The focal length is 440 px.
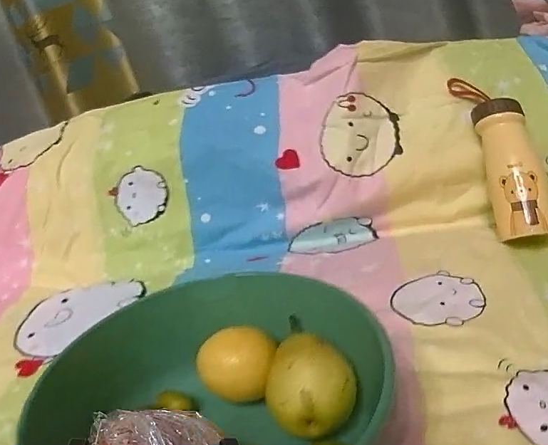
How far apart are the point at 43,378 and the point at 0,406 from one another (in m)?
0.16

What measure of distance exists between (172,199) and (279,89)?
194 mm

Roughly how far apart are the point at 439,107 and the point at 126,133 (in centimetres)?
39.0

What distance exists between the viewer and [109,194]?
55.1cm

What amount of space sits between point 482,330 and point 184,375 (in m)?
0.23

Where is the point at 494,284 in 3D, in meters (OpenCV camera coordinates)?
(0.199, 0.040, 0.357)

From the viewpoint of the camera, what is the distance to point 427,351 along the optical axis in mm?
296

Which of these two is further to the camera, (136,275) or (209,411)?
(136,275)

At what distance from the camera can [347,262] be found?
1.434 ft

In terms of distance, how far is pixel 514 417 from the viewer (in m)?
0.22

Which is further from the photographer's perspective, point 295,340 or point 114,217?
point 114,217

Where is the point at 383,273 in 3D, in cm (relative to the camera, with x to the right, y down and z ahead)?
(10.4, 4.2, 40.4)

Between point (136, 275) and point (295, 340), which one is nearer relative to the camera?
point (295, 340)

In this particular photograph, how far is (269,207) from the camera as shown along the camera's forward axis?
1.718ft

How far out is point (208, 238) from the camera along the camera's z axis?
543 millimetres

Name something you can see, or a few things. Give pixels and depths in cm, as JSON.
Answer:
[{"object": "yellow bear-print bottle", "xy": [517, 183], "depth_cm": 39.1}, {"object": "yellow lemon", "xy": [236, 362], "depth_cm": 27.3}, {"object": "yellow pear", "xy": [311, 384], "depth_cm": 23.2}, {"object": "green bowl", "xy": [299, 293], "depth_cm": 28.7}]

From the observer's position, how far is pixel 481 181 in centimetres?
46.8

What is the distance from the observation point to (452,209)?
0.49 meters
